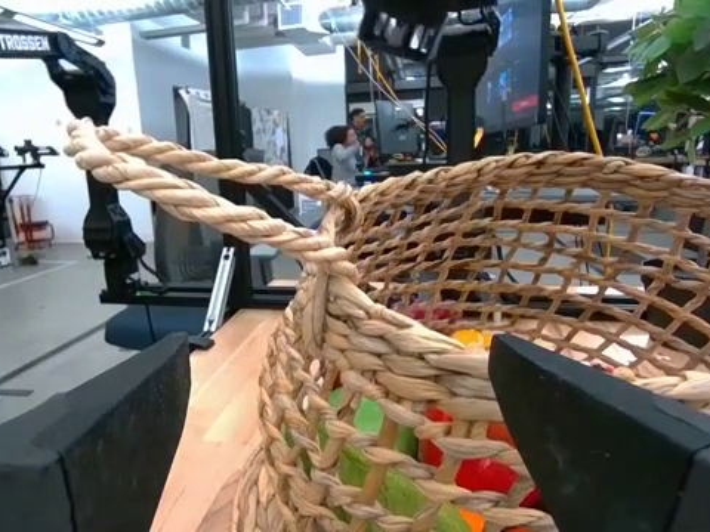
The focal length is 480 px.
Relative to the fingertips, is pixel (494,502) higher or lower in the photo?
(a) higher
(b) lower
b
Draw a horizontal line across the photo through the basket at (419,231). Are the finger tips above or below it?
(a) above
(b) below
b
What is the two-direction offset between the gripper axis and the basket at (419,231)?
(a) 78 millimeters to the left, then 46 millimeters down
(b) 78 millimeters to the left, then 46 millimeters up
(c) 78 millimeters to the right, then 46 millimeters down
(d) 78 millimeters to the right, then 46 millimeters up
c
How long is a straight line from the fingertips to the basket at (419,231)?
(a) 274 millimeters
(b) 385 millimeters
a
